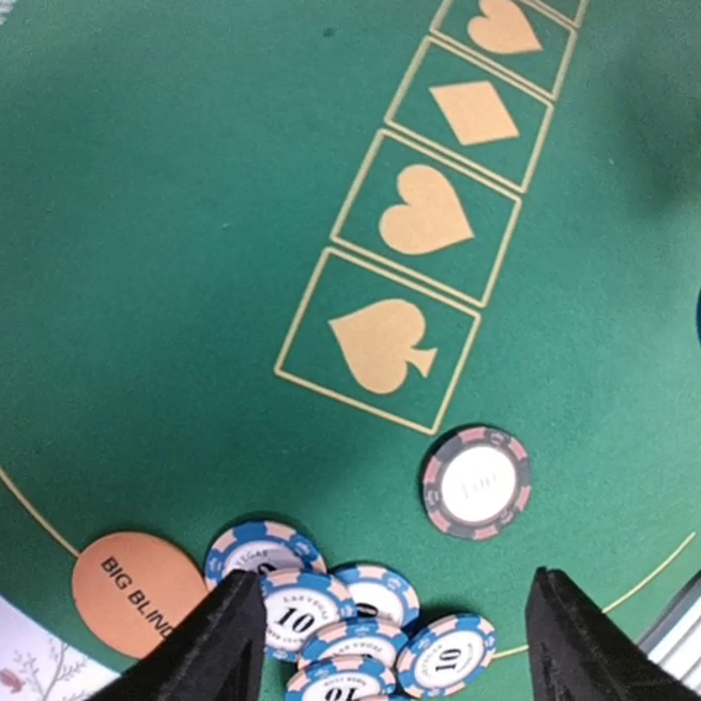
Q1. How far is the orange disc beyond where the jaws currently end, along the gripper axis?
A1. 2.5 cm in the pointing direction.

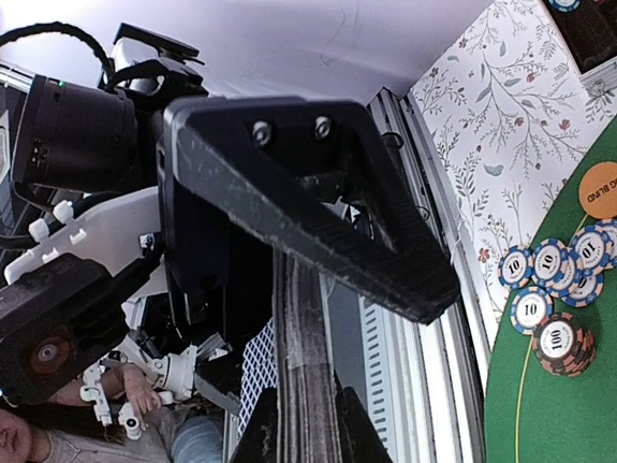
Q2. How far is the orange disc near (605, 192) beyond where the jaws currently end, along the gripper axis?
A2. 14.3 cm in the pointing direction.

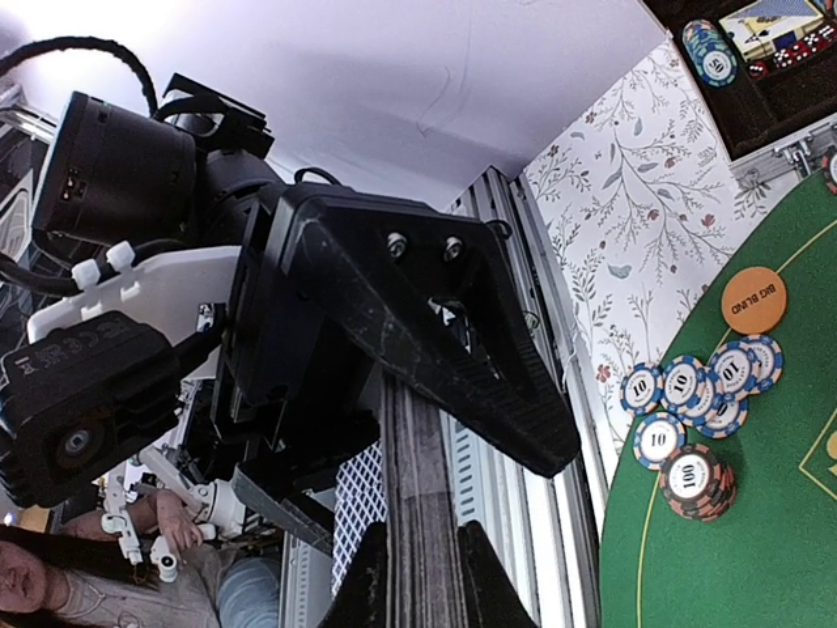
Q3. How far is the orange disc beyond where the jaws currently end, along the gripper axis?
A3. 15.3 cm in the pointing direction.

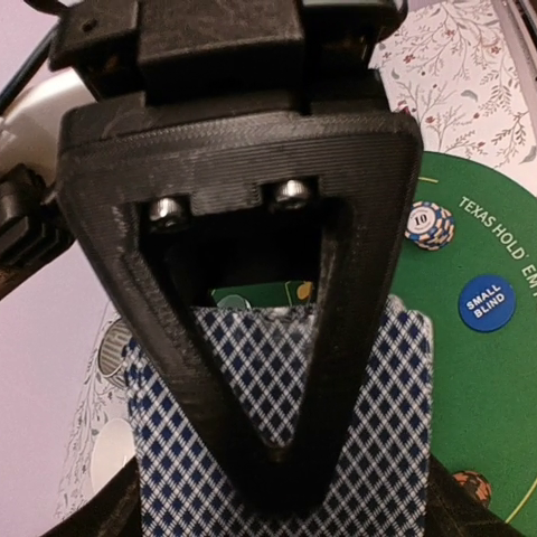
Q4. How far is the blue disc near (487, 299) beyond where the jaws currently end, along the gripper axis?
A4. 17.7 cm in the pointing direction.

